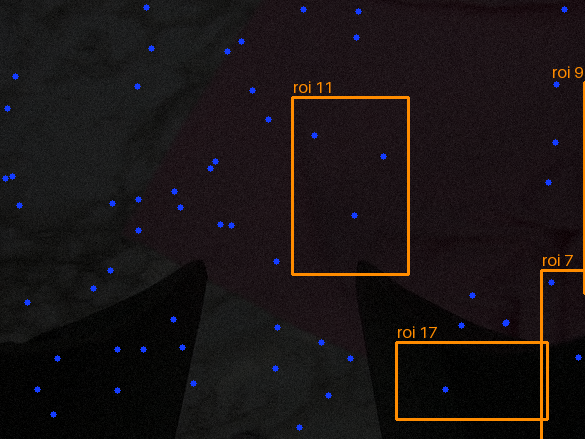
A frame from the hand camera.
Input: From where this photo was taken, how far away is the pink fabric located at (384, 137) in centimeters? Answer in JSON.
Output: {"result_cm": 30.4}
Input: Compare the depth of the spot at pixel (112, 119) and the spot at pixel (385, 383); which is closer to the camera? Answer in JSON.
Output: {"result": "spot at pixel (385, 383)"}
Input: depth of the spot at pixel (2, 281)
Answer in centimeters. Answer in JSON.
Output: {"result_cm": 32.4}
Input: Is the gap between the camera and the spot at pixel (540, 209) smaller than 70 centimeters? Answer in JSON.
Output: {"result": true}
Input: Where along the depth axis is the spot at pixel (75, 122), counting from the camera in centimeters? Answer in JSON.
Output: {"result_cm": 31.1}
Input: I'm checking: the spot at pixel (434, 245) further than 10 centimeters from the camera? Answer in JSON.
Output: {"result": true}
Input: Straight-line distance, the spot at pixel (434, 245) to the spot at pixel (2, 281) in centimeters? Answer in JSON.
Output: {"result_cm": 39.1}
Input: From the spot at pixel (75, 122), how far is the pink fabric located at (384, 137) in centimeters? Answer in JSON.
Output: {"result_cm": 26.9}
